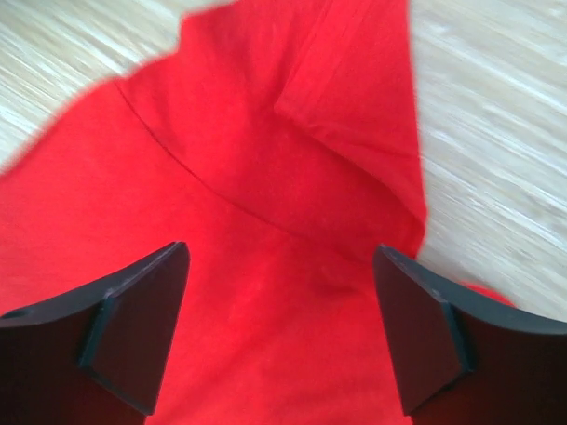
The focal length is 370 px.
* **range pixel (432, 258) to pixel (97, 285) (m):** 0.166
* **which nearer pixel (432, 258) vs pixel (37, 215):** pixel (432, 258)
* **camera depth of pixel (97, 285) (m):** 0.096
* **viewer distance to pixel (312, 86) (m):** 0.209
